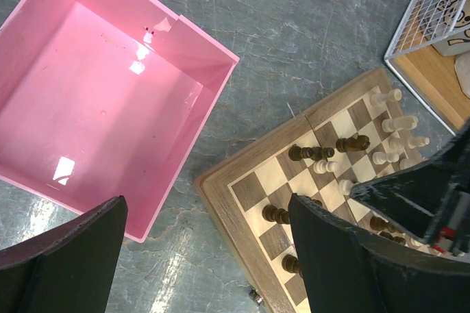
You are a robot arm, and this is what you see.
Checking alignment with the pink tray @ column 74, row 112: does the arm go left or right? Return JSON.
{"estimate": "left"}
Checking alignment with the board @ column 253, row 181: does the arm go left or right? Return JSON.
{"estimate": "right"}
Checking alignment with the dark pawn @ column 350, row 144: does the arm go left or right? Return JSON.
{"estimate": "right"}
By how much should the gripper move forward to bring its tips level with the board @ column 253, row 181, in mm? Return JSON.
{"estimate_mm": 100}
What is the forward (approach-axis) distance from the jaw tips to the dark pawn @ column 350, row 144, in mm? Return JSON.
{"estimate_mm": 142}
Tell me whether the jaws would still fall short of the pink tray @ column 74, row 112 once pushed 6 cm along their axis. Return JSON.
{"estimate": true}
